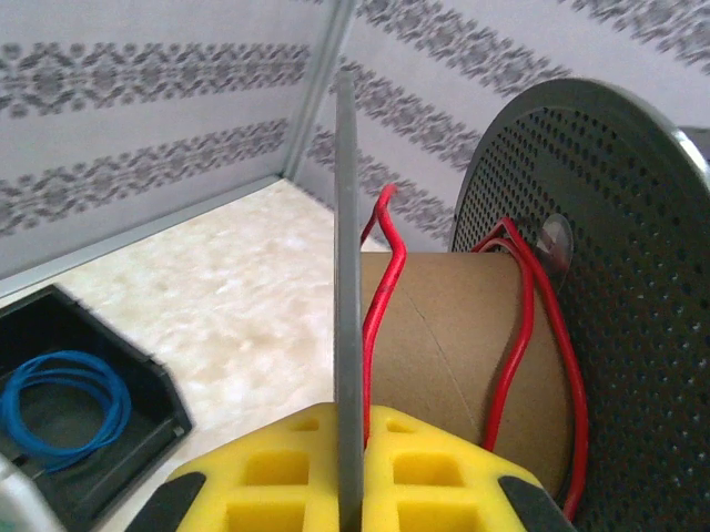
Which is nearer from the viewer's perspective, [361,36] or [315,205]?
[361,36]

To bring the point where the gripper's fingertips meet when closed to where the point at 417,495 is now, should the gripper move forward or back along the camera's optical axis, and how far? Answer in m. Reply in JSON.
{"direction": "back", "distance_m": 0.033}

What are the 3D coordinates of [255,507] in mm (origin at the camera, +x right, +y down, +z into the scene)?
(-13, 33, 60)

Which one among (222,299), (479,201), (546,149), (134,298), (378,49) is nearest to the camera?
(546,149)

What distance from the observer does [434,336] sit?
115 mm

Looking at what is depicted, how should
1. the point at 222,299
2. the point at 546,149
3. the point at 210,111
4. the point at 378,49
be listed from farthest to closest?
the point at 378,49 > the point at 210,111 > the point at 222,299 > the point at 546,149

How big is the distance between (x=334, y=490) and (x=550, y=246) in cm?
9.8

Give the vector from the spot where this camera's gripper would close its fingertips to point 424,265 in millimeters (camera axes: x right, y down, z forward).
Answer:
(21, -35, 33)

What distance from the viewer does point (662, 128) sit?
0.279ft

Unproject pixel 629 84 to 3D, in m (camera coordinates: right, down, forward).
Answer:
(0.377, -0.247, 0.576)

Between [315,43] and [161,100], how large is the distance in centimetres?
31.6

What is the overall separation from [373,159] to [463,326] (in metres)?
0.723

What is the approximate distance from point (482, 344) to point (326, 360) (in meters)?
0.453

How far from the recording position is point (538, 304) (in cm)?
12.3

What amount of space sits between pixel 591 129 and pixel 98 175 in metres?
0.562

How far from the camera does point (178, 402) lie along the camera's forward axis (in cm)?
38.4

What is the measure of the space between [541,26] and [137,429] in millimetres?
700

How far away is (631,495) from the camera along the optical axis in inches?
3.65

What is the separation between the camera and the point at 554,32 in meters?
0.594

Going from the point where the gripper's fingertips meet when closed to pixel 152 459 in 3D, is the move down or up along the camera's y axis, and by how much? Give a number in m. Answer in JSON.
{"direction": "down", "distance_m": 0.125}

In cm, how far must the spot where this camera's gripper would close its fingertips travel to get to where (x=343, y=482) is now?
3.5

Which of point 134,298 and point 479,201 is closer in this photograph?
point 479,201

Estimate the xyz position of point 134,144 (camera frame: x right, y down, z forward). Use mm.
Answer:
(-269, -158, 547)

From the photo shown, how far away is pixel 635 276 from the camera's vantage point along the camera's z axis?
3.65 inches

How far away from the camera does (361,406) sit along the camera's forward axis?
0.060m

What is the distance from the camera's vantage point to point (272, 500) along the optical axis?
0.060 metres

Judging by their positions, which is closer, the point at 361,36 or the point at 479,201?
the point at 479,201
